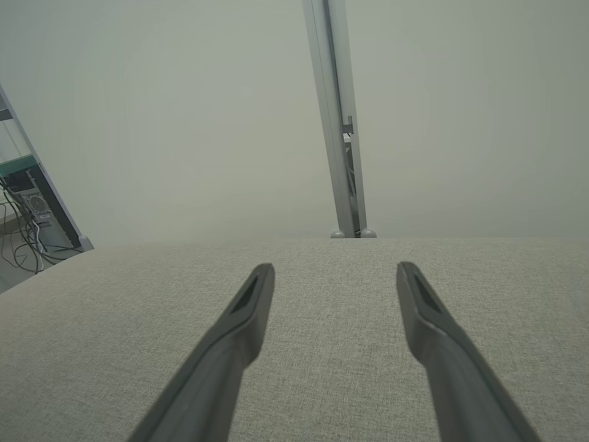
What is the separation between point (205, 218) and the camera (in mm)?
893

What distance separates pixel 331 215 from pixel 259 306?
2.194 feet

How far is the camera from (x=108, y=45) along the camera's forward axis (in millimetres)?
769

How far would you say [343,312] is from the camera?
28.1cm

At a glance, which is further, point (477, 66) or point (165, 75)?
point (165, 75)

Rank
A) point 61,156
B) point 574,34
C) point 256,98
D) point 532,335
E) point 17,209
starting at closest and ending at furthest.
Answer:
point 532,335
point 574,34
point 256,98
point 61,156
point 17,209

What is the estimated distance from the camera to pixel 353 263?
371 millimetres

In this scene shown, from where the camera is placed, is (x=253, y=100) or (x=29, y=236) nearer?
(x=253, y=100)

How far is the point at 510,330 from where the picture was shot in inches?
8.55

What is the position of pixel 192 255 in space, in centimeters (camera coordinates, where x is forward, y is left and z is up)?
(50.4, 16.1, -5.5)

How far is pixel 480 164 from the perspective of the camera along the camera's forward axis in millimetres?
571

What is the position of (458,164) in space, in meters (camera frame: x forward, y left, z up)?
(0.590, -0.331, 0.116)

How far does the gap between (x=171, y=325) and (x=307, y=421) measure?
7.49 inches

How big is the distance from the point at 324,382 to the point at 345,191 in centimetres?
54.4

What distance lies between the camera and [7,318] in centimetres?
43.0

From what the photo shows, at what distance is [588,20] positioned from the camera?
0.42 m

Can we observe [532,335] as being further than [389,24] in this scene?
No

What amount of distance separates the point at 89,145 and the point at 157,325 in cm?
79.5

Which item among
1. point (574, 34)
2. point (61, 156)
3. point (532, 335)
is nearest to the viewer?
point (532, 335)

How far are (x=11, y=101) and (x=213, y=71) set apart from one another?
0.66 meters

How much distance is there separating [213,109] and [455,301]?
0.67 meters

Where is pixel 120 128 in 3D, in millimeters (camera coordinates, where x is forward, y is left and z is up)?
(863, 452, 240)

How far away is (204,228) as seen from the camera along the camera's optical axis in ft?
2.99
